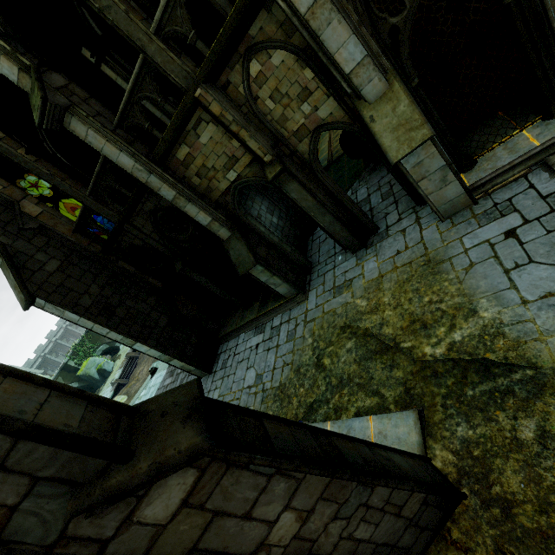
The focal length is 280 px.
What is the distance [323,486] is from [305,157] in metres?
7.42

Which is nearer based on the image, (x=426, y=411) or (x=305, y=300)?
(x=426, y=411)

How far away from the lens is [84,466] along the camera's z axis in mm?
1926

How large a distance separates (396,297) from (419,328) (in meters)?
1.15

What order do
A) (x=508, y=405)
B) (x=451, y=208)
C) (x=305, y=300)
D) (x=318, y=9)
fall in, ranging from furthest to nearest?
(x=305, y=300)
(x=451, y=208)
(x=318, y=9)
(x=508, y=405)

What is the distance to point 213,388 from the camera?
12.1m

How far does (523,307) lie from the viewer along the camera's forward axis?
197 inches

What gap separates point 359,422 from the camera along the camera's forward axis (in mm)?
5867

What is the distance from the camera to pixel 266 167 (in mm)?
7906

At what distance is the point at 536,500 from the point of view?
351 centimetres

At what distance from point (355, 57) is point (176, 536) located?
776cm

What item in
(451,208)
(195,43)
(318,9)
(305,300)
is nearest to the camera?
(318,9)

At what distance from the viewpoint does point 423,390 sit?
5395 millimetres

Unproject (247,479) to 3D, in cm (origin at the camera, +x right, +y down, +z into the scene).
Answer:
(-27, 181, 248)

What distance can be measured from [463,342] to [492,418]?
57.2 inches

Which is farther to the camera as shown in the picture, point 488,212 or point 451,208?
point 451,208

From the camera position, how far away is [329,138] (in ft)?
92.6

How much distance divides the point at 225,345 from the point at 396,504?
10884 millimetres

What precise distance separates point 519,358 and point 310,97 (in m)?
6.89

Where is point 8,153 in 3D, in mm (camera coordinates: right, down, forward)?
(-8718, -4029, 8984)

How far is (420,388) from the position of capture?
5.47 meters

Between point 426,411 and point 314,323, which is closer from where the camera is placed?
point 426,411

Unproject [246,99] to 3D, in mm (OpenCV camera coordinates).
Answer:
(-762, -4413, 6871)
